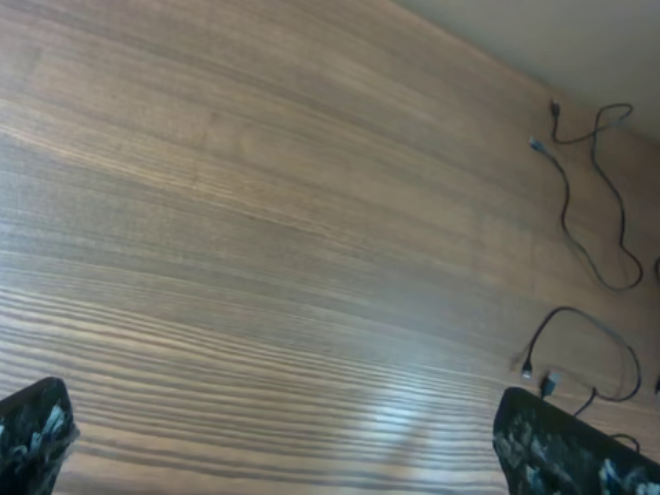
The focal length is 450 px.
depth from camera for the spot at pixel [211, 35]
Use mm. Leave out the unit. 477
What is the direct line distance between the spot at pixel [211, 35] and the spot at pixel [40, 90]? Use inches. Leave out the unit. 7.4
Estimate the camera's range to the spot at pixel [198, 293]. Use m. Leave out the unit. 0.400
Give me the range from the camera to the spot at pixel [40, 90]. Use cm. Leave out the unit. 37.4
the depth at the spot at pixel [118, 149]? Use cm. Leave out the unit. 39.6
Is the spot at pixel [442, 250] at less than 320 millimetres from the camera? no
